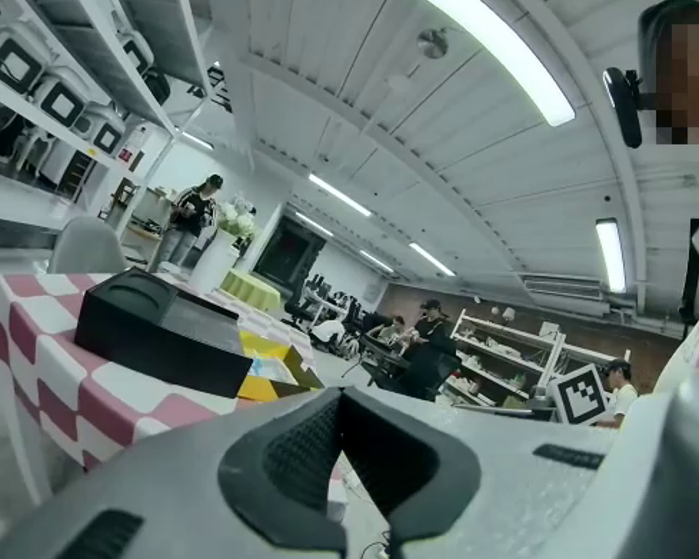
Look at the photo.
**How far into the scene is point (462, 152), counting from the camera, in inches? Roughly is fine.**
79 in

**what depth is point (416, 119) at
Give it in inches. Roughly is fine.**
76 in

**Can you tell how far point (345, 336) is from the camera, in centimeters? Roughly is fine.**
435 cm

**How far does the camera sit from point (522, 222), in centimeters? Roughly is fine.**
240 cm

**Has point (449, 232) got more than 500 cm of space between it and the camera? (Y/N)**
N

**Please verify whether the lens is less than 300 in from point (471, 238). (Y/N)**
Y

